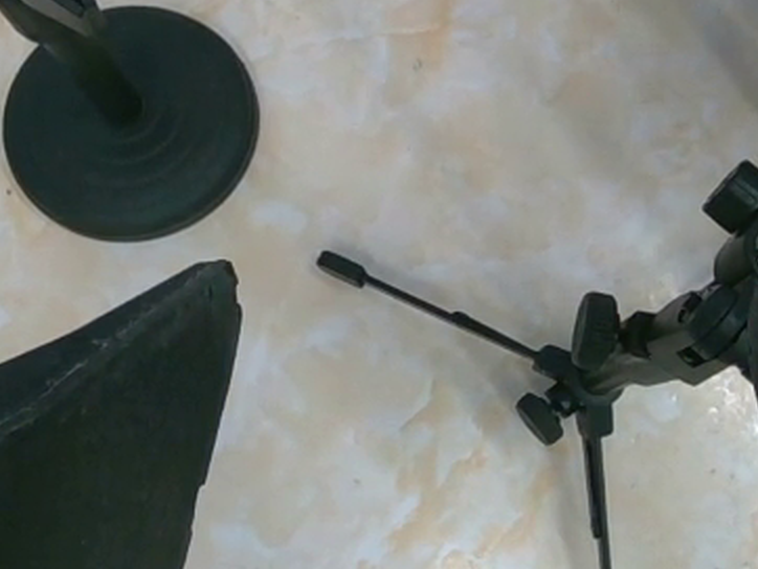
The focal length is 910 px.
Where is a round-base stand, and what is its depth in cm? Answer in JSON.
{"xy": [120, 180], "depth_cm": 38.7}
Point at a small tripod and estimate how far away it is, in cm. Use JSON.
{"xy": [675, 344], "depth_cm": 22.5}
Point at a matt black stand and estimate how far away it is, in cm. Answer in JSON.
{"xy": [132, 103], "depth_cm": 38.7}
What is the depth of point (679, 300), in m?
0.225
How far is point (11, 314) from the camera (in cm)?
38.2
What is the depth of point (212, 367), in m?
0.138
